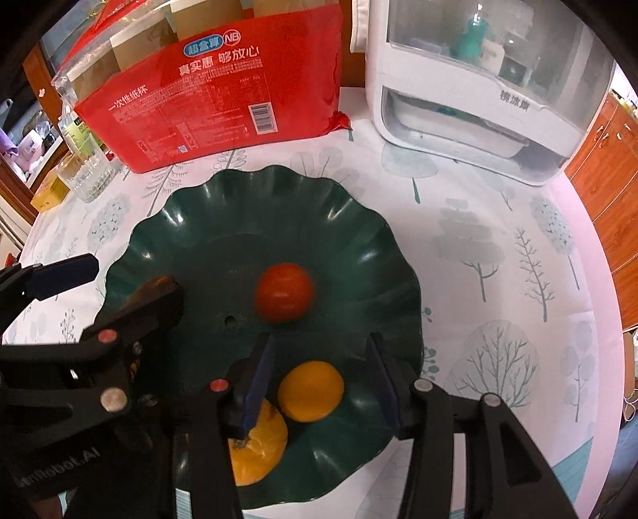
If the wavy green plate @ x=218, y=233 were pushed sideways toward the image's nearest edge, would it go right or left?
A: right
B: left
-> B
If you slide a sheet of paper up over the printed photo from its bottom edge, which of the tomato @ x=284, y=294 or the orange @ x=311, y=391 gets hidden first?
A: the tomato
B: the orange
-> B
